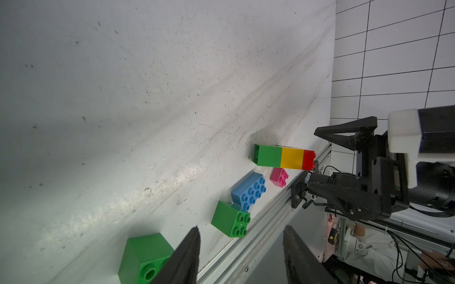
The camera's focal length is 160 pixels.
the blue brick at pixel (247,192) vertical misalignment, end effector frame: down: 92 mm
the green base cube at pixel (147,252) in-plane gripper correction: left: 77 mm, down: 57 mm
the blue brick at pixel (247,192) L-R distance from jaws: right: 19 mm
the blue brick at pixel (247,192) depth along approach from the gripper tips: 130 mm
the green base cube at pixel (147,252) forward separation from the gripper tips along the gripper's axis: 22 mm
